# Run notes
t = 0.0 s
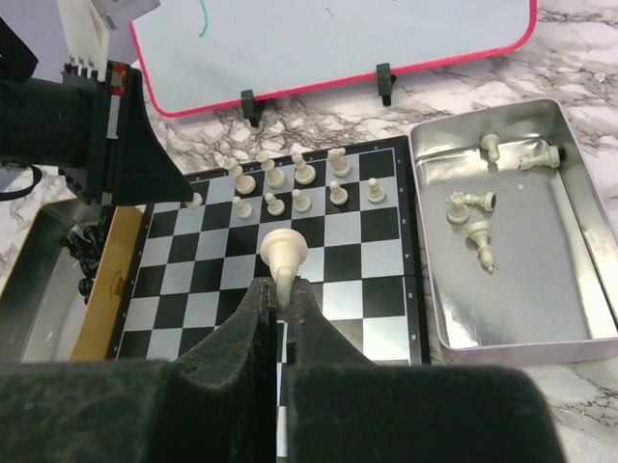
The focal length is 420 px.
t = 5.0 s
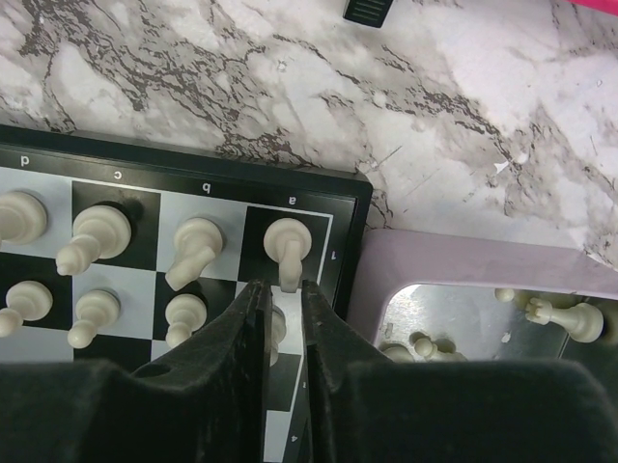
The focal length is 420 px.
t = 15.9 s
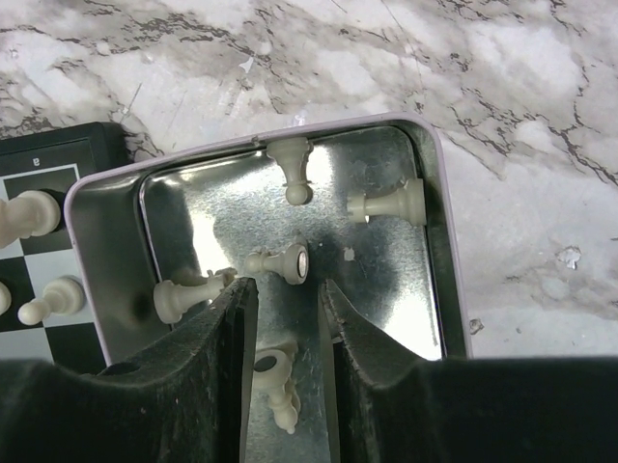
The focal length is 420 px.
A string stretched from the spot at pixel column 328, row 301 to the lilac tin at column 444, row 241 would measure 4.2 centimetres.
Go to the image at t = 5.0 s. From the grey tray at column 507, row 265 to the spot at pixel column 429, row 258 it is 3.1 centimetres.
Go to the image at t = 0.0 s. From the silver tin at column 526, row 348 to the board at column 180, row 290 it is 28.1 centimetres.
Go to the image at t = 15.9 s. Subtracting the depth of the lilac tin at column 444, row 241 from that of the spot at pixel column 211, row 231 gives 4.4 centimetres.
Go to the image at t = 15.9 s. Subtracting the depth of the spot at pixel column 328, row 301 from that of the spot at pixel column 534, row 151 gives 4.2 centimetres.
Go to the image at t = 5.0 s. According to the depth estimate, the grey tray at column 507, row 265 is 15.8 centimetres from the camera.
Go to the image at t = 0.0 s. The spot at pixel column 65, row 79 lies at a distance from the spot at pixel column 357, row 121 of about 26.9 centimetres.
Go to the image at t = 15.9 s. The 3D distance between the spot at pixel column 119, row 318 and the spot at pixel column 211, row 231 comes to 4.9 centimetres.
